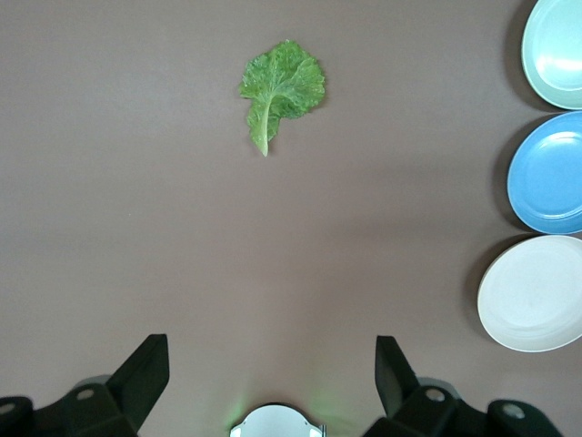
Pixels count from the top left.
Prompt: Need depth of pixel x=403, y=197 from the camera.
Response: 59.5 cm

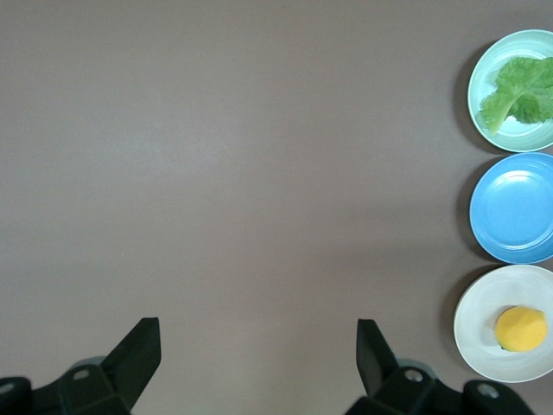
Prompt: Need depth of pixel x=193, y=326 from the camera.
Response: 63.9 cm

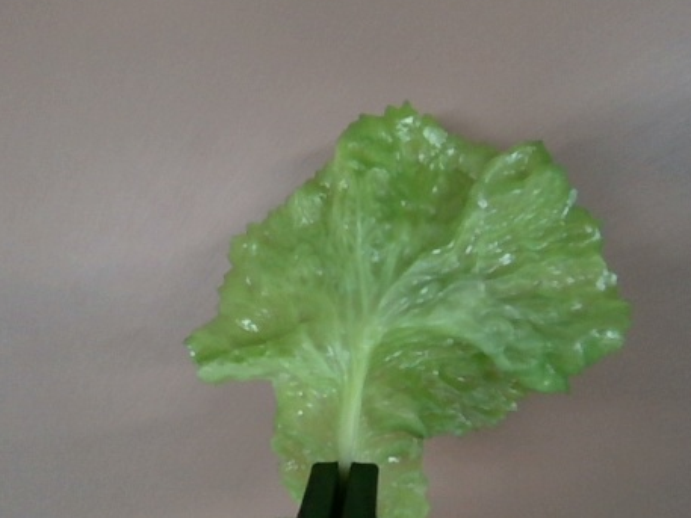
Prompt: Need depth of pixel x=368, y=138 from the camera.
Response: 19.0 cm

